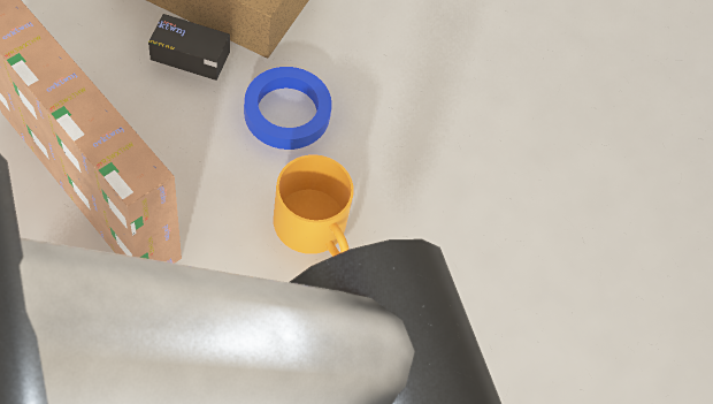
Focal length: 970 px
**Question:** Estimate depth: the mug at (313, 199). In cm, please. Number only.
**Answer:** 117

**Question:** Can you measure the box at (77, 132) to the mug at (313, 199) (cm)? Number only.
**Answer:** 32

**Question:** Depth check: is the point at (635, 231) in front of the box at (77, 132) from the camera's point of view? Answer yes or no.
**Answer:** no

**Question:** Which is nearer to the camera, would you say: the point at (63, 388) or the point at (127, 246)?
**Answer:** point at (63, 388)

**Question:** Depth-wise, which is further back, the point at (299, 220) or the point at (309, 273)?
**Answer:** point at (299, 220)

